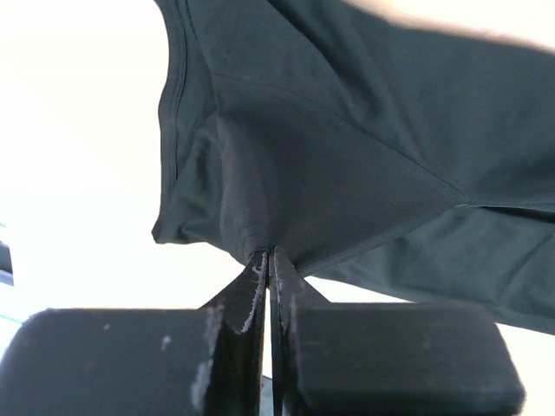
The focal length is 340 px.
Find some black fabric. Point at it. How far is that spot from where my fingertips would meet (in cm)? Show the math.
Where the fingertips would meet: pixel (270, 251), depth ≈ 14.9 cm
Black fabric: pixel (334, 134), depth ≈ 24.3 cm
Forward = object depth - fingertip depth = 24.3 - 14.9 = 9.4 cm
Right of the fingertips ≈ 4.3 cm
Down from the fingertips ≈ -7.2 cm
Distance = √(forward² + right² + down²) = √(9.4² + 4.3² + (-7.2)²) = 12.6 cm
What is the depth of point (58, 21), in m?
0.244
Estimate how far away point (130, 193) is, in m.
0.313
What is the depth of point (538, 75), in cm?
21.3
